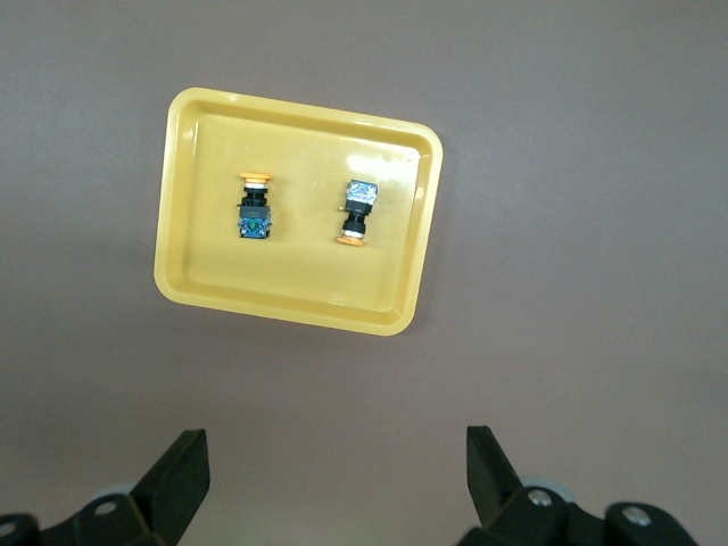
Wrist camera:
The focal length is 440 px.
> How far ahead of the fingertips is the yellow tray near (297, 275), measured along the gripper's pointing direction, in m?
0.418 m forward.
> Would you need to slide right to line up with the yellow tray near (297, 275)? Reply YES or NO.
NO
